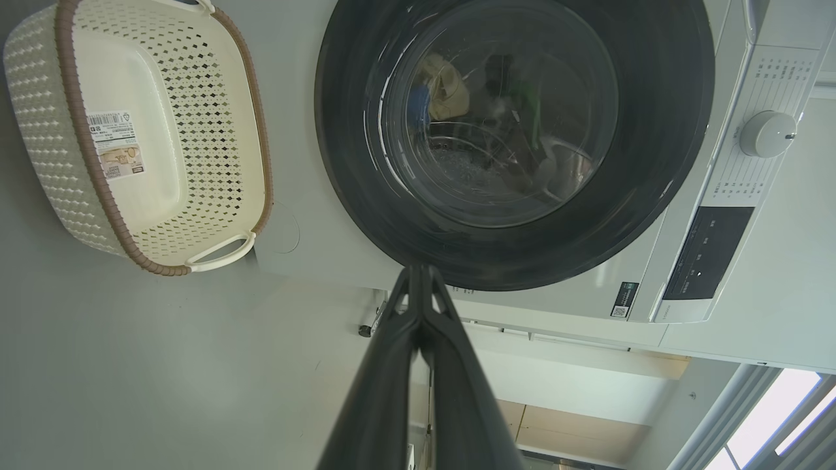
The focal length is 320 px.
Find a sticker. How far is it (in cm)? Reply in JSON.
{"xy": [112, 123], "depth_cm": 37.6}
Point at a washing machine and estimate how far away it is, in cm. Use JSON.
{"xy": [532, 144], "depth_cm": 44.8}
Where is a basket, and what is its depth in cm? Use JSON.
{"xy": [132, 76], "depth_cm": 39.0}
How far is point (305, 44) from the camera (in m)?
0.429
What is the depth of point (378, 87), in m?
0.440
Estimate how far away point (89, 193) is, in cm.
25.7
